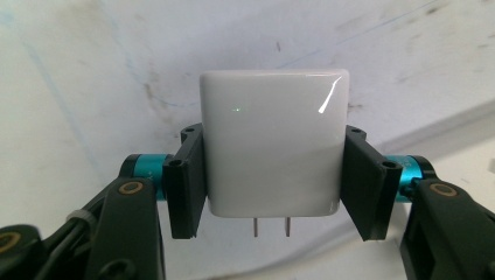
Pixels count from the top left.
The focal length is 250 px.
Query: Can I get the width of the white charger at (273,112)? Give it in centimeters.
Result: 4.8
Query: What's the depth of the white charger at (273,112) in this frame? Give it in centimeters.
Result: 8.4
